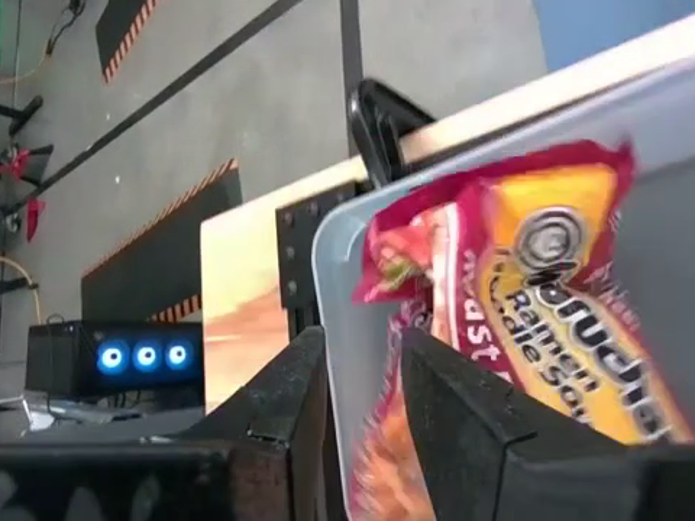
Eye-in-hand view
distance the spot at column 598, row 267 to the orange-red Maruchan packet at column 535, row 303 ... 27mm
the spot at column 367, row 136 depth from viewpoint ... 220mm
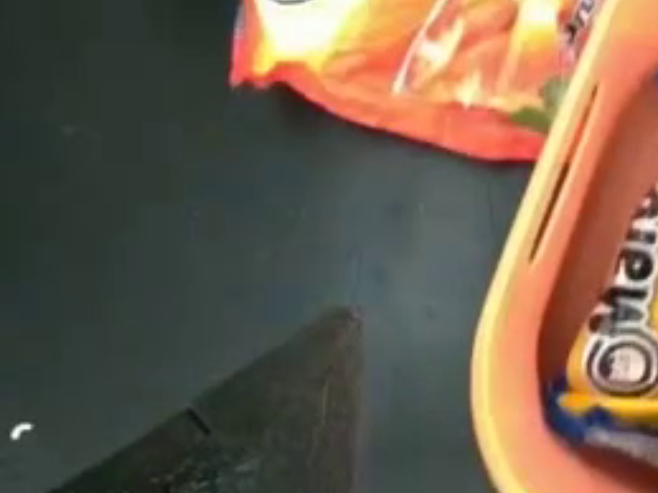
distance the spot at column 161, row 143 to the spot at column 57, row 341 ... 67mm
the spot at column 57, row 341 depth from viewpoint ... 265mm
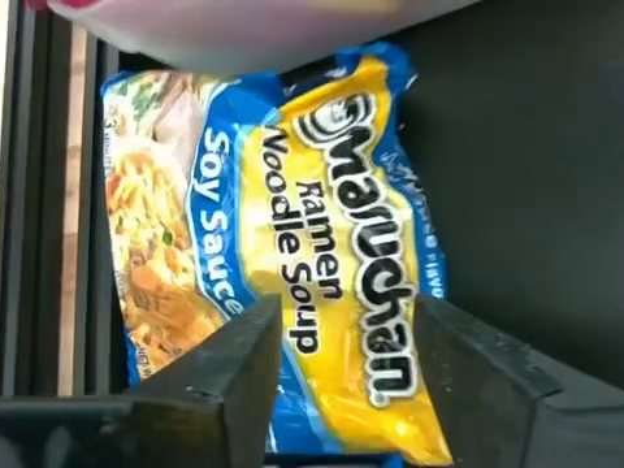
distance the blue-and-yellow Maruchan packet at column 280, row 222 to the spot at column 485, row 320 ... 68mm
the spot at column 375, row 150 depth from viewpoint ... 115mm
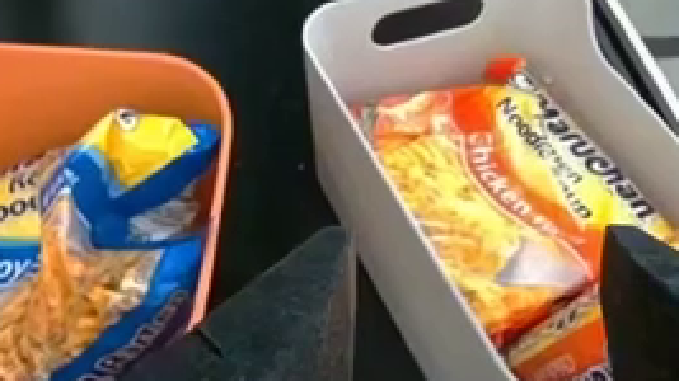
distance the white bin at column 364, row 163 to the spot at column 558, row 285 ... 86mm
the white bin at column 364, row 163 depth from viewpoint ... 300mm
